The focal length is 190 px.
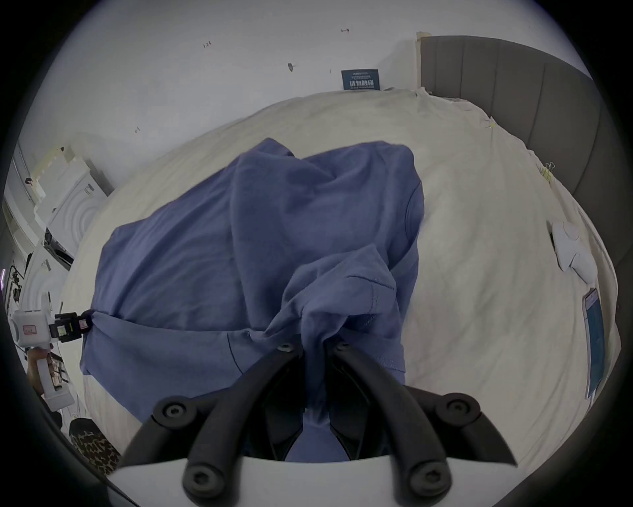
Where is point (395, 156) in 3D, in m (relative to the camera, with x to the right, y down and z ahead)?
(0.080, -0.100, 0.165)

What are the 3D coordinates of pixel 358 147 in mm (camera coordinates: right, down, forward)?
(51, -129, 200)

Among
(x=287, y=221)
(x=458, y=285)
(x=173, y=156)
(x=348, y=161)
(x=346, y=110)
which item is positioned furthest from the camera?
(x=173, y=156)

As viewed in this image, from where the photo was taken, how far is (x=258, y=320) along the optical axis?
0.457 ft

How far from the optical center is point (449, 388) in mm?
89

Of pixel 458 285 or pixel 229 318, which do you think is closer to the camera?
pixel 458 285

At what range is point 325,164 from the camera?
0.208 meters

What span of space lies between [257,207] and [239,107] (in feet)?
3.025

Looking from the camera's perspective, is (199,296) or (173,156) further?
(173,156)

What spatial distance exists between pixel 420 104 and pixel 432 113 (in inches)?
3.51

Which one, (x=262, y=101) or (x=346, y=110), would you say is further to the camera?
(x=262, y=101)

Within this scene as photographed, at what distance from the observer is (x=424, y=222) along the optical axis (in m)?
0.162

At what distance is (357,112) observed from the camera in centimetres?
36.7

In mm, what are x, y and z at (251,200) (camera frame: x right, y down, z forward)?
(-67, -55, 179)

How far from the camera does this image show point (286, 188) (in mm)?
186

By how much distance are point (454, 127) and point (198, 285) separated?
51.8 centimetres

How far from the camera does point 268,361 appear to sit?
2.89 inches

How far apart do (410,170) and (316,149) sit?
173mm

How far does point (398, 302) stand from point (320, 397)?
0.278 ft

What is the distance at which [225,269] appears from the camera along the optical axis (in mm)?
178

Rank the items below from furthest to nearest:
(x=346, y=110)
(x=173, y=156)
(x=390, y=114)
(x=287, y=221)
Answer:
(x=173, y=156) > (x=346, y=110) > (x=390, y=114) > (x=287, y=221)

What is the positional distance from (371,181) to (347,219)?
0.176ft

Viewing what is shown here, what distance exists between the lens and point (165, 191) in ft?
1.116
